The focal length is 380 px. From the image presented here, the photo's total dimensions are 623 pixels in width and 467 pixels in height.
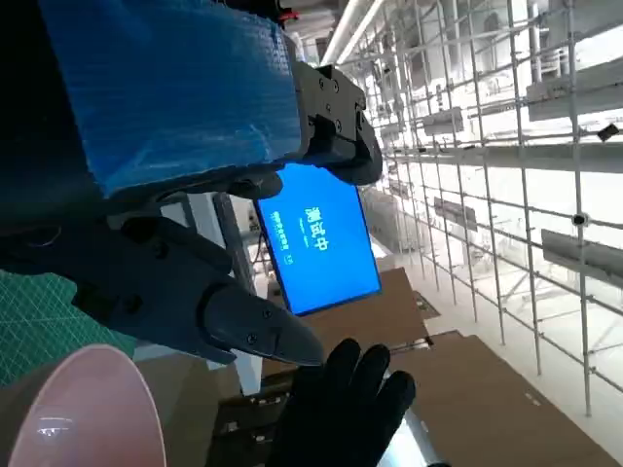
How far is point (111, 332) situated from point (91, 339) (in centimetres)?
4.6

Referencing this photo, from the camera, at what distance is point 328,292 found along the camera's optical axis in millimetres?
1313

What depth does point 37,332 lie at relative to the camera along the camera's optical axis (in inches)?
14.21

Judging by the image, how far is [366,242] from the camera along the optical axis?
131.2 centimetres

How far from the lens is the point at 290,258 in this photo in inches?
50.35

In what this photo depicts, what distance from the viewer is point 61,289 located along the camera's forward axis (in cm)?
41.1

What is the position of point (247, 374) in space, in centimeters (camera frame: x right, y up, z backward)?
(-18.8, -41.7, -114.9)

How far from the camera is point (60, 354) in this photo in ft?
1.27

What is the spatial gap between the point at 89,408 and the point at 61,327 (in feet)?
0.38

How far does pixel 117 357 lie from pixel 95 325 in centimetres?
18.4

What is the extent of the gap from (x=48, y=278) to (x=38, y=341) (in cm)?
6.8

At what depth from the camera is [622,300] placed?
2.81 meters

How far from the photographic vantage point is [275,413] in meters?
2.91

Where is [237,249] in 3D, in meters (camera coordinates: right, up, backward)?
(-0.231, -0.043, -1.208)

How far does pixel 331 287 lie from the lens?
1.31 meters

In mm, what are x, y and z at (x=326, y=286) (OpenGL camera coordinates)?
(56, -173, -1310)
